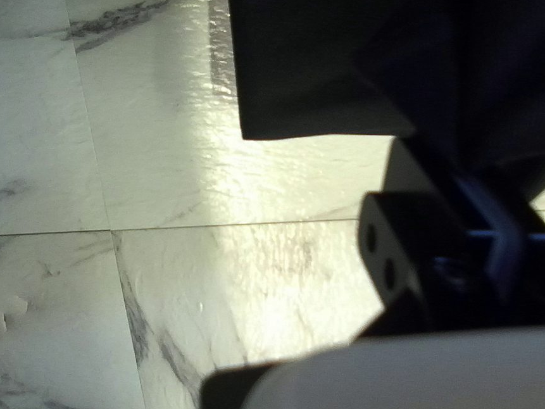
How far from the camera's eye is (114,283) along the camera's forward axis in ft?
1.127

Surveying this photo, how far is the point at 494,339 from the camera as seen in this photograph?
8.4cm

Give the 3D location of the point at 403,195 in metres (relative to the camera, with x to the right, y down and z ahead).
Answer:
(0.026, -0.002, 0.147)

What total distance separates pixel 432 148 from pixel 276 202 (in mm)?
170

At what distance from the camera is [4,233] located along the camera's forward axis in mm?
341

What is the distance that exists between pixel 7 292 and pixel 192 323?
103mm

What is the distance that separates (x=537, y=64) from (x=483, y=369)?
0.305 feet

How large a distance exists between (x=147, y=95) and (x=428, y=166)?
0.189 metres

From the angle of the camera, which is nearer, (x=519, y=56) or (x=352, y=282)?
(x=519, y=56)

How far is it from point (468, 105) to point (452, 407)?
0.293 feet

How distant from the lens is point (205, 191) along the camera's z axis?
320 millimetres

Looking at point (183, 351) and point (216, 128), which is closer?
point (216, 128)

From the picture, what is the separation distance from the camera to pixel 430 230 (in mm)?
135

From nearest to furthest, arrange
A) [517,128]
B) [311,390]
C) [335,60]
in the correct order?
1. [311,390]
2. [517,128]
3. [335,60]

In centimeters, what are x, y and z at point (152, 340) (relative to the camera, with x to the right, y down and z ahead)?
(-6.2, 7.1, 35.2)

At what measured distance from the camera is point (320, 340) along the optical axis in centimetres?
34.0

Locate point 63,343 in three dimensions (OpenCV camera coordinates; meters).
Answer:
(-0.113, 0.076, 0.360)

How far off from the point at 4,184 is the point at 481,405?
0.302 meters

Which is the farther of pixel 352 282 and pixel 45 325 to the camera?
pixel 45 325

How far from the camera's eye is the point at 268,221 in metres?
0.321

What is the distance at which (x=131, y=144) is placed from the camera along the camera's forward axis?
1.035 feet

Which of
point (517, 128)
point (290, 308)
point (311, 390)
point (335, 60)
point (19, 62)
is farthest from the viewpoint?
point (290, 308)

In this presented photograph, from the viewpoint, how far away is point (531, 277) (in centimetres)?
12.7
